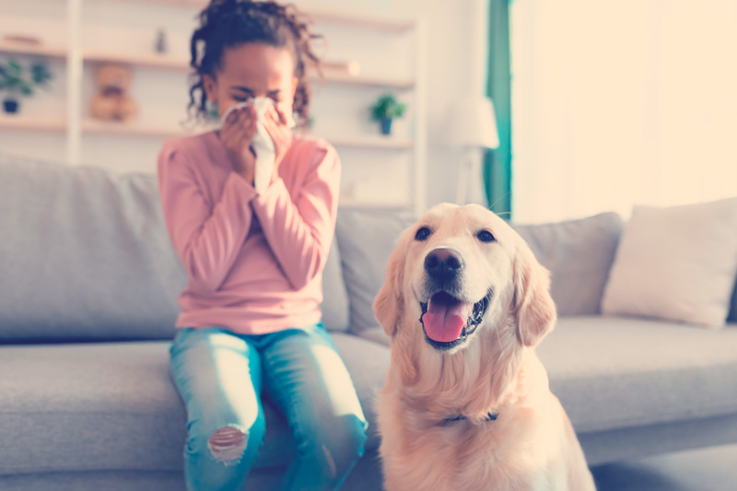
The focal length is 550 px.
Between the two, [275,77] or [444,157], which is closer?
[275,77]

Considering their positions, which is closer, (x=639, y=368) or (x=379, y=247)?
(x=639, y=368)

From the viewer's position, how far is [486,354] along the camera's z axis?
3.82 ft

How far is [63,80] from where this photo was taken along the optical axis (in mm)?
4238

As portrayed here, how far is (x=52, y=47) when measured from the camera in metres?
3.95

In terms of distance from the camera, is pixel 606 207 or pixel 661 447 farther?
pixel 606 207

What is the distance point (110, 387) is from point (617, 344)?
1.44 metres

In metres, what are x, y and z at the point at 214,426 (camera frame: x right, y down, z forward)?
(-0.29, 0.34, 1.04)

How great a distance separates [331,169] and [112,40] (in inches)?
143

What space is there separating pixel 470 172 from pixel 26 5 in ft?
12.2

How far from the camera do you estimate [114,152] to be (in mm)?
4379

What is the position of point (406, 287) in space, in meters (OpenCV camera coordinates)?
(0.08, 0.09, 1.22)

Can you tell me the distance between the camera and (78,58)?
4000mm

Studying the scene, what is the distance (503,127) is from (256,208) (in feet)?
12.6

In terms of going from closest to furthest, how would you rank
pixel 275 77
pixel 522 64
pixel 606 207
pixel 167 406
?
pixel 167 406 → pixel 275 77 → pixel 606 207 → pixel 522 64

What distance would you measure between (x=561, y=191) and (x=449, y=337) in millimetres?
3478

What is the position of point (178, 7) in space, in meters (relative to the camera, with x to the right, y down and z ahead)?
(-1.54, -1.93, 4.48)

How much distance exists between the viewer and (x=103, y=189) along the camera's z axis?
6.15ft

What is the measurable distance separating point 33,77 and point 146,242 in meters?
3.06

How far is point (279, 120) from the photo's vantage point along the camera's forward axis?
1.46 m

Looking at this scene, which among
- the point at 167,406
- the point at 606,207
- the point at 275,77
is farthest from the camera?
the point at 606,207

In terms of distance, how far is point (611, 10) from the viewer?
370 cm

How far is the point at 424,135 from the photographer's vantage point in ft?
16.0
